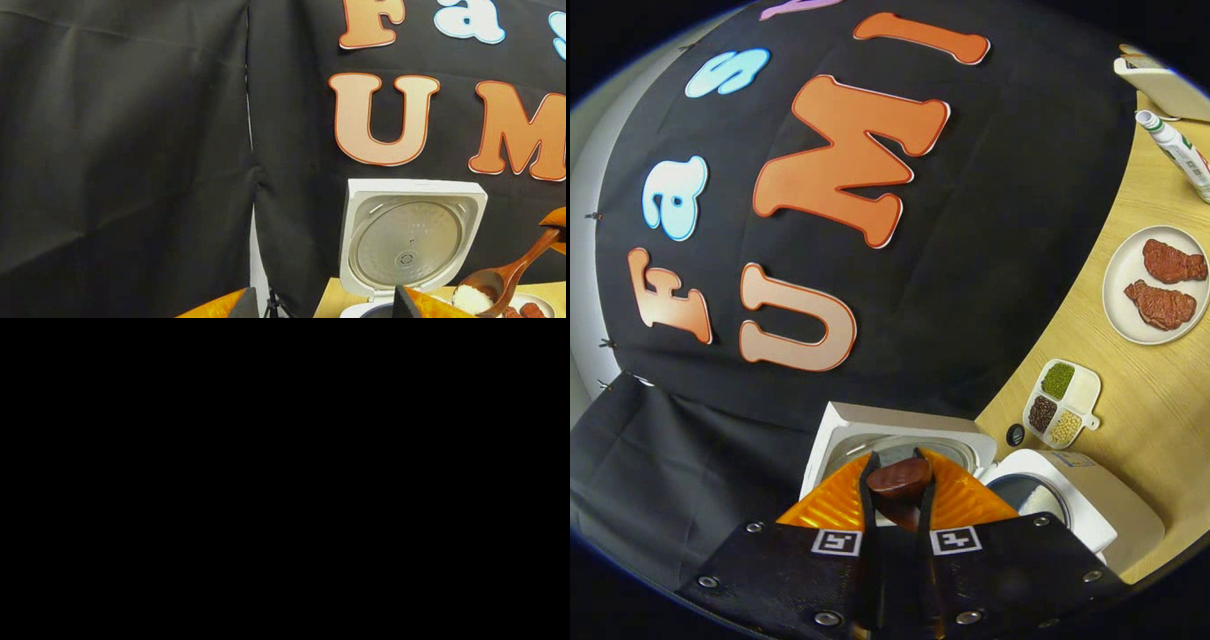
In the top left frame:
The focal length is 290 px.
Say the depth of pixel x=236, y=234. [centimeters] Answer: 88.4 centimeters
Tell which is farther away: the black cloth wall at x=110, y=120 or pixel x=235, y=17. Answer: pixel x=235, y=17
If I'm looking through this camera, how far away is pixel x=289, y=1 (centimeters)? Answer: 87.0 centimeters
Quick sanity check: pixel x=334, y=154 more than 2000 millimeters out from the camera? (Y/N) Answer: N
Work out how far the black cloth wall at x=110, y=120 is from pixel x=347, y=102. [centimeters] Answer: 64.5 centimeters
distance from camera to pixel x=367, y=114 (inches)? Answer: 31.7 inches
